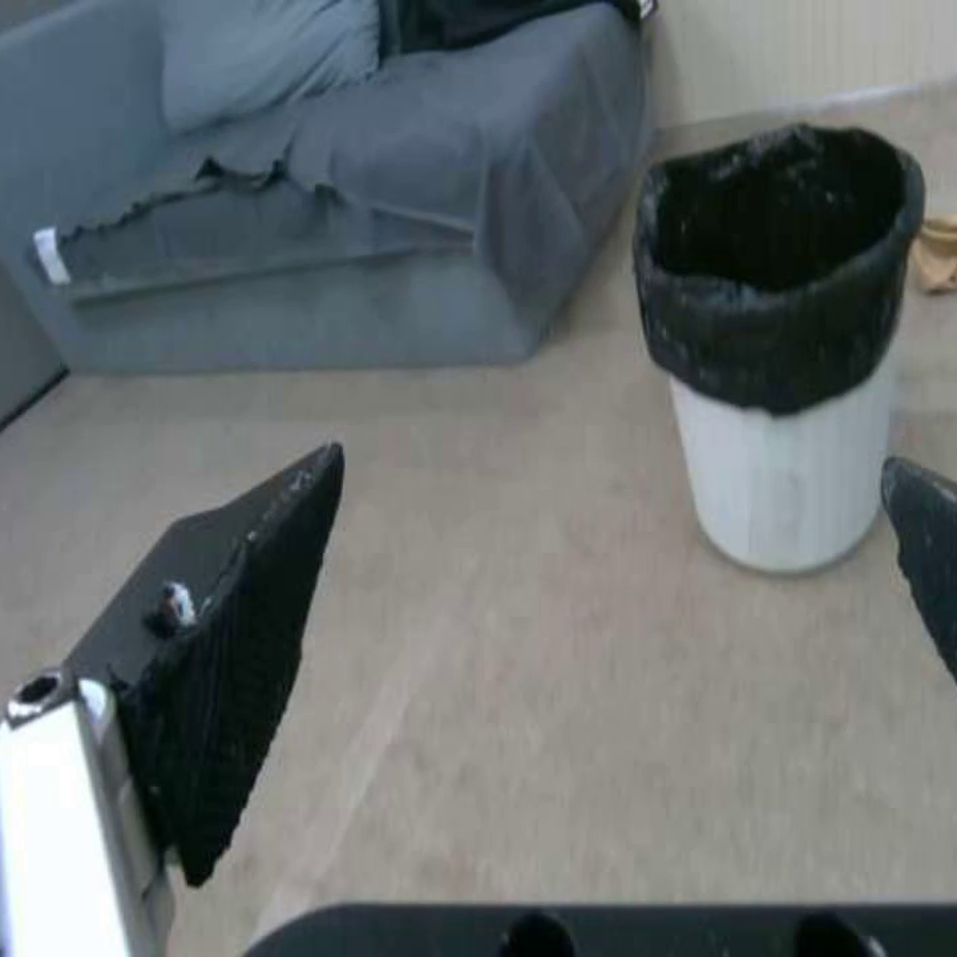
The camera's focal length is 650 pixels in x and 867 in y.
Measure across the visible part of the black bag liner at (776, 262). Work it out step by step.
True size ≈ 23.0 cm
Edges: (637, 232), (902, 290)
Size in pixels = √((902 - 637)² + (290 - 232)²) = 271 px
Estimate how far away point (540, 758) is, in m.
0.60
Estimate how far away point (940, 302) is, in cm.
86.2
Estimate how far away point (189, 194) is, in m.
1.14
